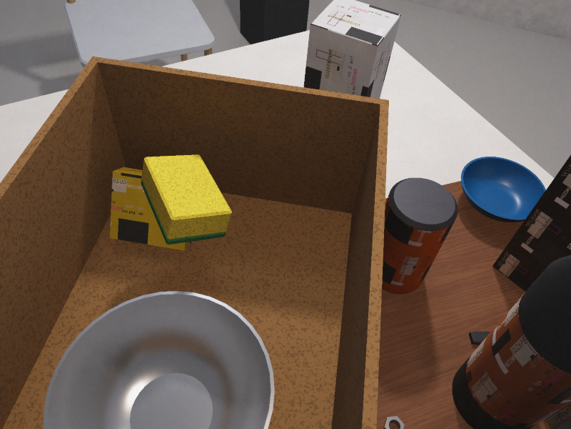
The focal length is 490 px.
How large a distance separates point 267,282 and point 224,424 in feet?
0.507

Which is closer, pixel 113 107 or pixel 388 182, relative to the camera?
pixel 113 107

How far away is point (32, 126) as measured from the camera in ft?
2.205

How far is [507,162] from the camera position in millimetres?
639

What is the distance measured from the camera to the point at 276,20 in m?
2.253

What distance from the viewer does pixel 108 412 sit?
428 mm

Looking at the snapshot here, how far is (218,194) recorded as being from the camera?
0.461m

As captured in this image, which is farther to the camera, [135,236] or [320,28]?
[135,236]

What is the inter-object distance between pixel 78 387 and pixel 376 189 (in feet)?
0.988

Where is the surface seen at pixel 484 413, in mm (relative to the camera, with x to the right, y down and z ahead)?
(173, 173, 425)

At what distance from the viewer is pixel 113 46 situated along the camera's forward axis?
158.3cm

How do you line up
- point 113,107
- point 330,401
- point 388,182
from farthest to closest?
point 388,182 > point 113,107 > point 330,401

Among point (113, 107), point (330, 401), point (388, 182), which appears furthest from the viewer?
point (388, 182)

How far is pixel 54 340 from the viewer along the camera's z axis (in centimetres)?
47.7

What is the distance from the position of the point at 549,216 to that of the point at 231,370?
33.9 cm

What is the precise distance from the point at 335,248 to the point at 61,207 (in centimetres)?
29.3

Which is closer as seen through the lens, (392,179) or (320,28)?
(320,28)

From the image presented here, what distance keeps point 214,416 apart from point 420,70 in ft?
2.072

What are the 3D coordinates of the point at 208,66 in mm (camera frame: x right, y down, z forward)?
(-123, -238, 784)

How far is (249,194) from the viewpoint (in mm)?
605

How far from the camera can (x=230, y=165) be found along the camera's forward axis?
1.872 feet

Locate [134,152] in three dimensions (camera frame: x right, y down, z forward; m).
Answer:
(-0.179, -0.073, 0.580)

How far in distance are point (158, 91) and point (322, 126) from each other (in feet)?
0.570
